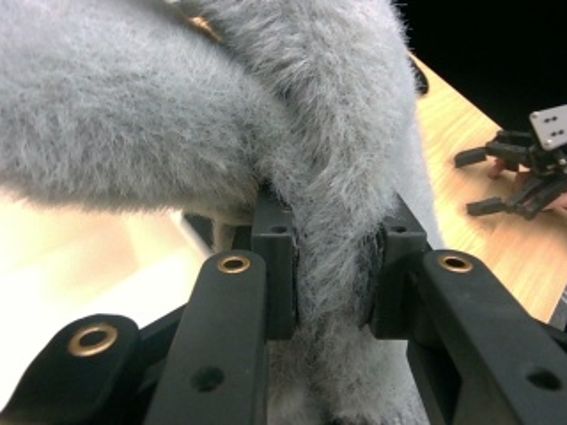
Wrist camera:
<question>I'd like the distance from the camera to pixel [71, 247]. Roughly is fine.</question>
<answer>~0.33 m</answer>
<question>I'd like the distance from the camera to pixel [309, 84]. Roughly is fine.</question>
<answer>~0.09 m</answer>
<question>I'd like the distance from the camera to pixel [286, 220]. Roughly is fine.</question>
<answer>~0.09 m</answer>
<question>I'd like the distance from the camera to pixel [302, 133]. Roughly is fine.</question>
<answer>~0.09 m</answer>
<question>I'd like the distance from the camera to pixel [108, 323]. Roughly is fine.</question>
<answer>~0.06 m</answer>
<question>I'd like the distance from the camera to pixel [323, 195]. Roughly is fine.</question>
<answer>~0.09 m</answer>
